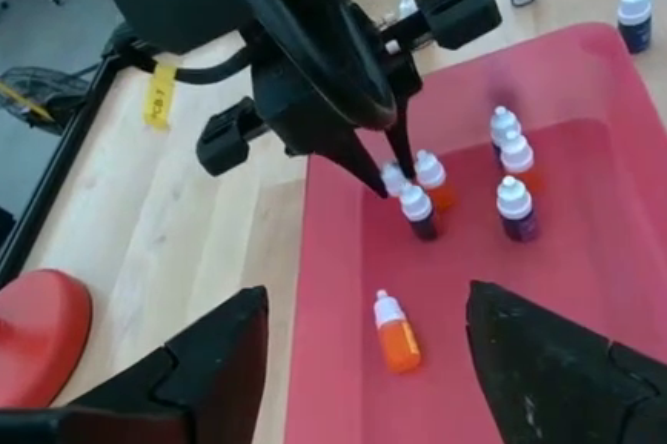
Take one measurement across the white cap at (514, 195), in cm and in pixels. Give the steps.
True size ≈ 2.3 cm
Opposite edges: (514, 177), (514, 218)
Size in pixels = 218 − 177 = 41 px
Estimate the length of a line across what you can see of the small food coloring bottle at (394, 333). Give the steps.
True size ≈ 5.0 cm
Opposite edges: (380, 290), (407, 370)
Size in pixels = √((407 − 380)² + (370 − 290)²) = 84 px
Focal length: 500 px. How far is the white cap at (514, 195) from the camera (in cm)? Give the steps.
Depth = focal length × true size / size in pixels = 500 × 2.3 / 41 = 28.0 cm
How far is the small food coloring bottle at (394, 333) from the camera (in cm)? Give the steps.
Depth = focal length × true size / size in pixels = 500 × 5.0 / 84 = 29.8 cm
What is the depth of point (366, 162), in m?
0.309
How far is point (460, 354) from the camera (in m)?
0.281
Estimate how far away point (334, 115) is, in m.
0.222
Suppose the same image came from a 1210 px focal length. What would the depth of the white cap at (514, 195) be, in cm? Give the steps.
Depth = focal length × true size / size in pixels = 1210 × 2.3 / 41 = 67.9 cm
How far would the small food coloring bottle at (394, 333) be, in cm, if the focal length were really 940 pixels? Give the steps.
Depth = focal length × true size / size in pixels = 940 × 5.0 / 84 = 56.0 cm
